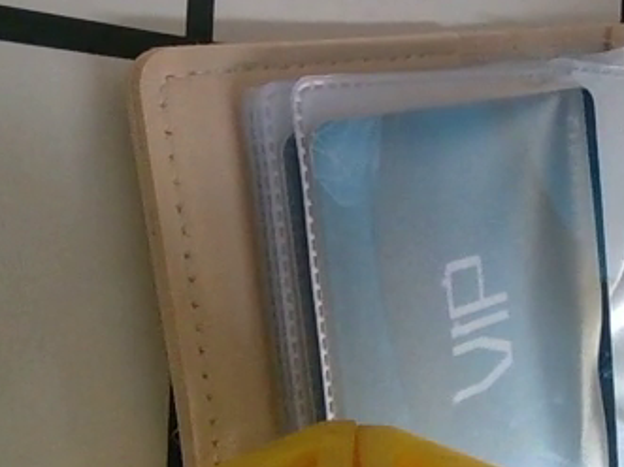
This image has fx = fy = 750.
Q1. So how far away from us is point (611,432) in this picture?
A1. Around 13.1 centimeters.

Q2. Depth estimate for point (619,428), please.
A2. Around 13.9 centimeters.

Q3. What distance separates point (308,385) from the camera?
A3. Around 9.9 centimeters.

Q4. How far away from the viewer does point (410,127) sit?
A4. Around 10.0 centimeters.

Q5. Find the depth of point (443,70).
A5. Around 10.7 centimeters.

Q6. What's the range from the camera to point (293,277)?
A6. Around 9.6 centimeters.

Q7. At what distance from the camera does point (287,251) appear?
A7. Around 9.5 centimeters.

Q8. Q: distance between point (293,277) and point (611,432)?
A8. Around 7.2 centimeters.

